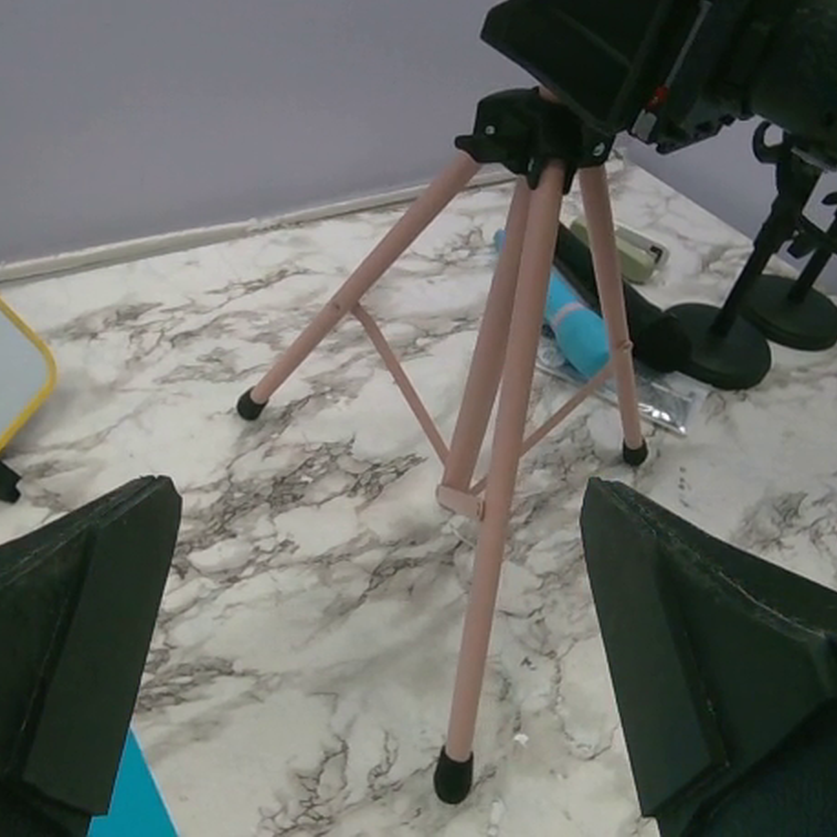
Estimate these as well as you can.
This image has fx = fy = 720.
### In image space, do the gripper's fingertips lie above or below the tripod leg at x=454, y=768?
The gripper's fingertips appear above the tripod leg at x=454, y=768 in the frame.

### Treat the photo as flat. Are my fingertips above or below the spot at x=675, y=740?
The fingertips appear above the spot at x=675, y=740 in the photo.

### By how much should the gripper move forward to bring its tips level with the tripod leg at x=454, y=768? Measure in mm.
The tripod leg at x=454, y=768 is 8 millimeters ahead.

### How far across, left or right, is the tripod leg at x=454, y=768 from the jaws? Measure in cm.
Looks like 2.8 centimeters to the right.

